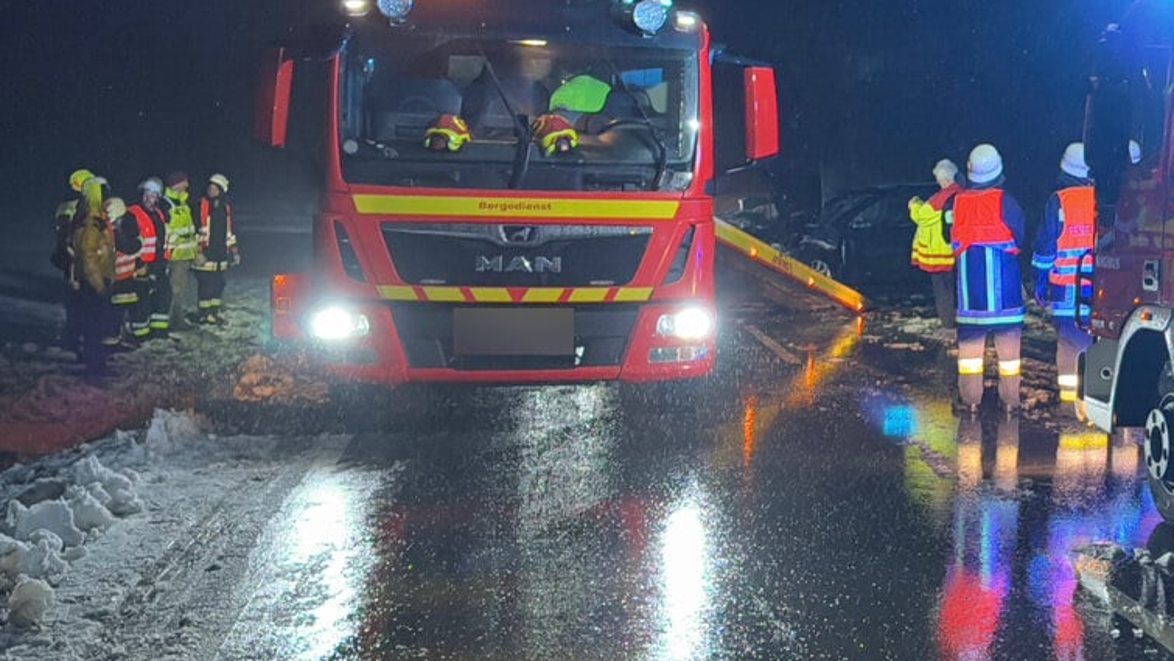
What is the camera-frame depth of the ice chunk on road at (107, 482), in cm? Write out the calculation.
Edge pixels: (79, 459), (142, 508)
True span across the line of sight ≈ 40.2 cm
Span in pixels = √((142 - 79)² + (508 - 459)²) = 80 px
Focal length ≈ 1380 px
Distance = focal length × true span / span in pixels = 1380 × 40.2 / 80 = 693.5 cm
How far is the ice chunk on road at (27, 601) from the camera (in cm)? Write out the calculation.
Edge pixels: (25, 575), (25, 628)
True span across the line of sight ≈ 18.9 cm
Span in pixels = 628 - 575 = 53 px
Distance = focal length × true span / span in pixels = 1380 × 18.9 / 53 = 492.1 cm
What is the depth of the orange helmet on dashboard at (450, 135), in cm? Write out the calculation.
Edge pixels: (424, 136), (471, 136)
True span across the line of sight ≈ 29.0 cm
Span in pixels = 471 - 424 = 47 px
Distance = focal length × true span / span in pixels = 1380 × 29.0 / 47 = 851.5 cm
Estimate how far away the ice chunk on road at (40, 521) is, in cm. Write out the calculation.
Edge pixels: (6, 522), (84, 533)
True span across the line of sight ≈ 35.0 cm
Span in pixels = √((84 - 6)² + (533 - 522)²) = 79 px
Distance = focal length × true span / span in pixels = 1380 × 35.0 / 79 = 611.4 cm
